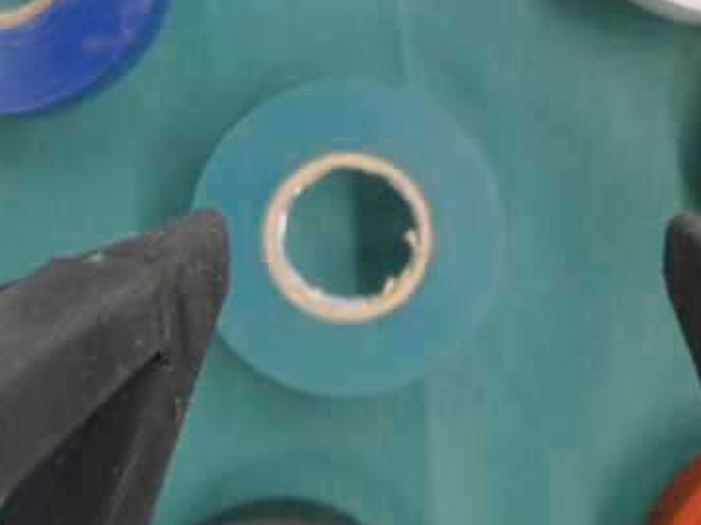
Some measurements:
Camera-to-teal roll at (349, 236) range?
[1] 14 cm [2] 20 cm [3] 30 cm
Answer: [3] 30 cm
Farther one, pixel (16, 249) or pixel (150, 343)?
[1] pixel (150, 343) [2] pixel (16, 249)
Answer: [2] pixel (16, 249)
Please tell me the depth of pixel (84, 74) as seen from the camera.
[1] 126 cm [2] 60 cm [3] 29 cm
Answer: [3] 29 cm
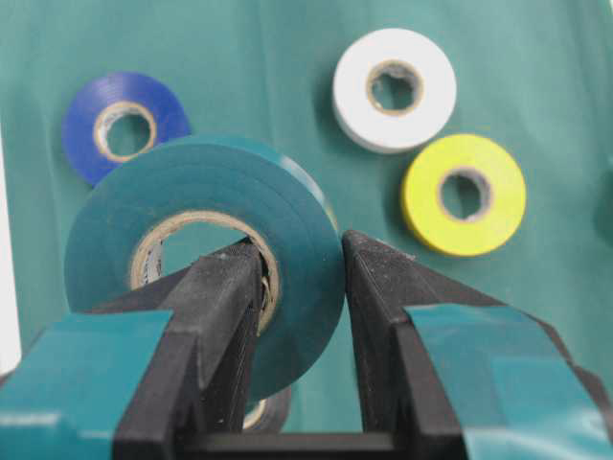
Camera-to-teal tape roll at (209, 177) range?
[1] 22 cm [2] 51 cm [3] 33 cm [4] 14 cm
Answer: [4] 14 cm
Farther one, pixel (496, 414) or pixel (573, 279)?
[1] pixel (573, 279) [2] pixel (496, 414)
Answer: [1] pixel (573, 279)
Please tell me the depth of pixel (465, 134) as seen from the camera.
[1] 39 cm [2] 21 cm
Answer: [1] 39 cm
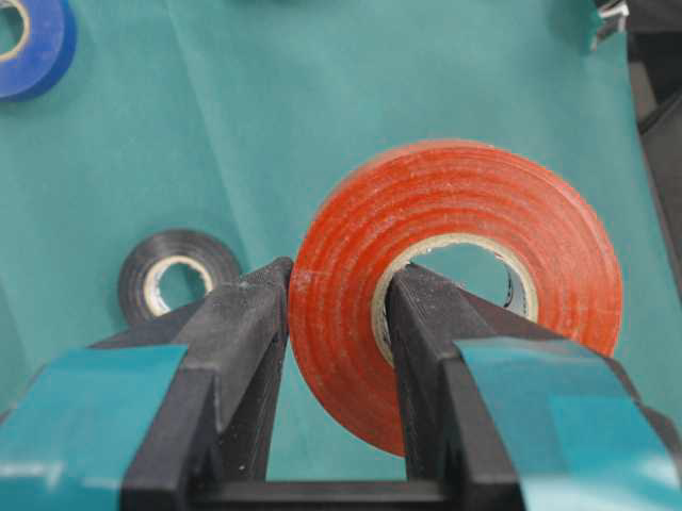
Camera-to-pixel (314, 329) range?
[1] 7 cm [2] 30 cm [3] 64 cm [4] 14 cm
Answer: [4] 14 cm
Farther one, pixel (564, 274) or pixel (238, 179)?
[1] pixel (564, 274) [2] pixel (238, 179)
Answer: [2] pixel (238, 179)
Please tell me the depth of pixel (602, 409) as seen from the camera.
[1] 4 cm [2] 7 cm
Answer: [2] 7 cm
